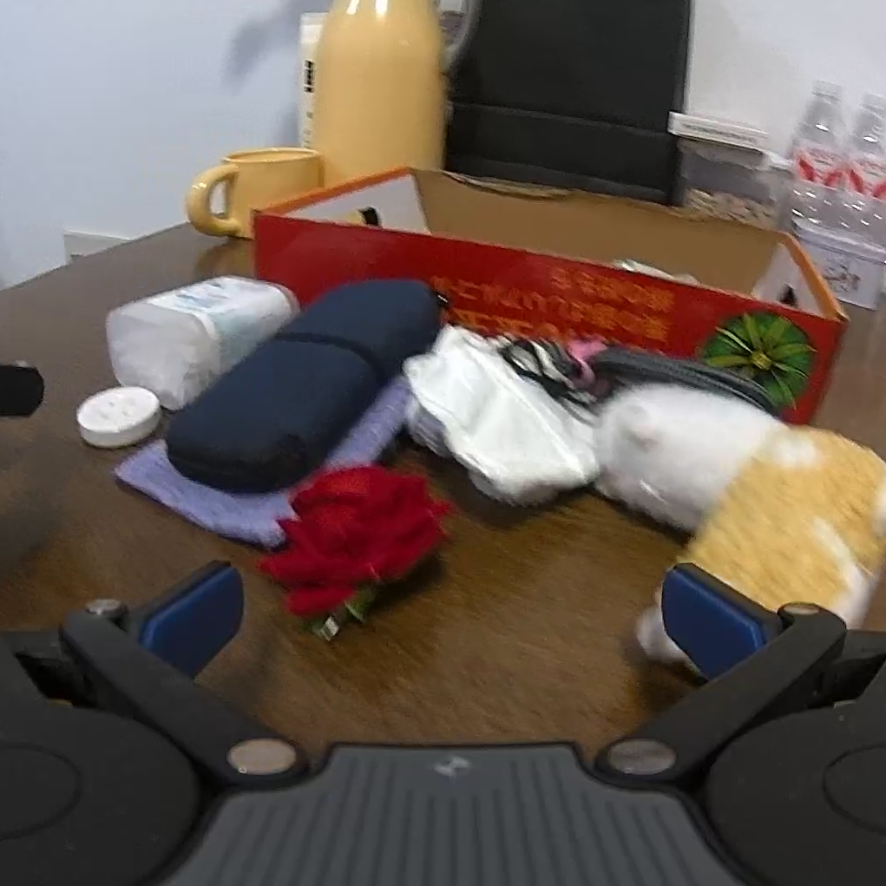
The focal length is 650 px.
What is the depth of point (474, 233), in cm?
55.0
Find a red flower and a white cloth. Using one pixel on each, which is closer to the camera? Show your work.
Red flower: at (358, 531), depth ≈ 18.1 cm
White cloth: at (522, 445), depth ≈ 22.6 cm
Depths: 18.1 < 22.6
Closer to the camera: red flower
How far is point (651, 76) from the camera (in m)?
0.576
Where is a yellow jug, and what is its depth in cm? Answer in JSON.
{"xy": [383, 61], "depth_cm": 54.9}
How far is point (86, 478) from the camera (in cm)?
24.0
